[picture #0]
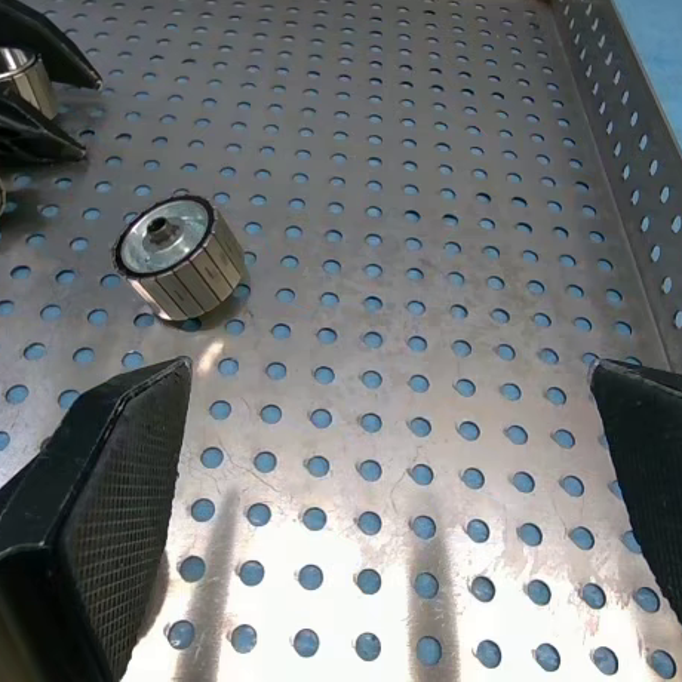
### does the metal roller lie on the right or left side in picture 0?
left

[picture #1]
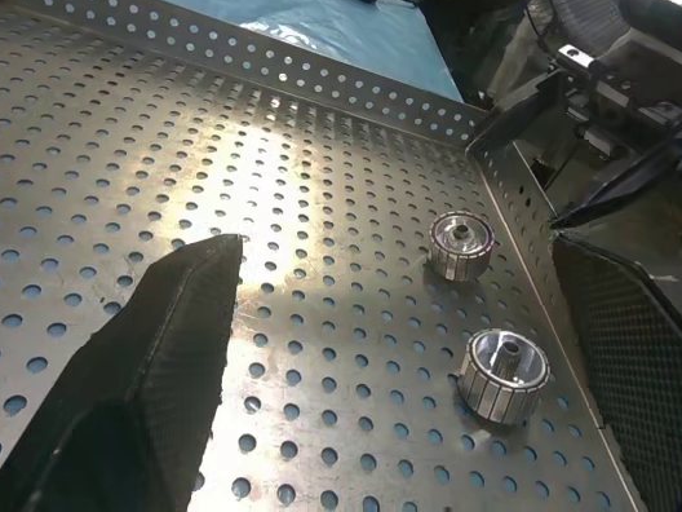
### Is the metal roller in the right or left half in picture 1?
right

